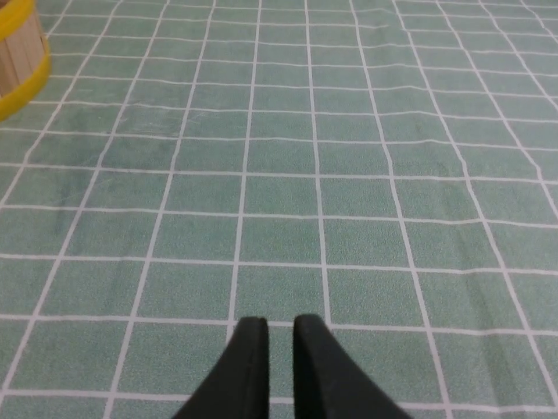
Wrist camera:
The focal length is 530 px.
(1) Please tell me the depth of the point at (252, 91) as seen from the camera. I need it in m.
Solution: About 0.418 m.
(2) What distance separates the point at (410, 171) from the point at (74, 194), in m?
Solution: Close to 0.212 m.
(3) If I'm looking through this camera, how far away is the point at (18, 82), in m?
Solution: Roughly 0.387 m.
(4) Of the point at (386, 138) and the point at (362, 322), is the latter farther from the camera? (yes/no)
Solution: no
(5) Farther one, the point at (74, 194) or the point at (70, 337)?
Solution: It would be the point at (74, 194).
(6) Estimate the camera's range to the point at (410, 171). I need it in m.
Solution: About 0.342 m.
